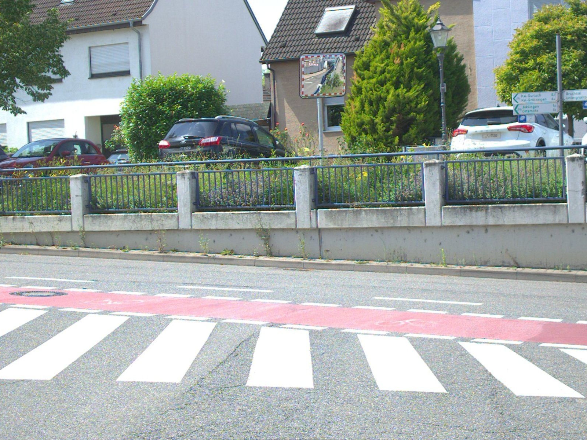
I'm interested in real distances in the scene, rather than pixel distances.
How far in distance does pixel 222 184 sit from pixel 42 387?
16.5 metres

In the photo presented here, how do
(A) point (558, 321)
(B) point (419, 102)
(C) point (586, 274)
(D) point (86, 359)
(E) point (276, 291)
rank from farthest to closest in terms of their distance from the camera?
(B) point (419, 102) > (C) point (586, 274) > (E) point (276, 291) > (A) point (558, 321) > (D) point (86, 359)

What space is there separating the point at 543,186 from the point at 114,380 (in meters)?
14.2

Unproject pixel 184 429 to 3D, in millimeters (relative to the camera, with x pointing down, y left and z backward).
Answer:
(1282, 672, -7746)

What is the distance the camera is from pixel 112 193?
86.6 ft

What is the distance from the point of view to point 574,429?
8.11 metres

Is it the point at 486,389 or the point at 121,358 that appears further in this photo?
the point at 121,358

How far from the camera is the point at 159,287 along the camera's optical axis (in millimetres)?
17996

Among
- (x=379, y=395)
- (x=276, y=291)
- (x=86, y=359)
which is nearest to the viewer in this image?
(x=379, y=395)

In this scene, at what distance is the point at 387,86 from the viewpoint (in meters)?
39.1

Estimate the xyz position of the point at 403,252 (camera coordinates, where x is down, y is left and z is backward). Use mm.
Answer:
(591, -2029, -23207)

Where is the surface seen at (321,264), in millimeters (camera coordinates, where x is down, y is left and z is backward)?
(815, -523, -23370)

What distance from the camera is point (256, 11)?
58121mm

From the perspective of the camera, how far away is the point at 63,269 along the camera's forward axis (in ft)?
70.7

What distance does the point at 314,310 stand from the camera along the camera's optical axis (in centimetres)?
1572

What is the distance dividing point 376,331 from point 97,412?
576cm

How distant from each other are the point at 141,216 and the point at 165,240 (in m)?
0.71

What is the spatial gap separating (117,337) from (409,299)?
5.92 meters

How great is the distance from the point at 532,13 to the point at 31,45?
19350 mm

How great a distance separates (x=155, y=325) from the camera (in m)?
13.5

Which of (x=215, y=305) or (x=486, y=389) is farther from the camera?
(x=215, y=305)

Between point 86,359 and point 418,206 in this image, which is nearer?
point 86,359

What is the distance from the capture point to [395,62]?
39335mm
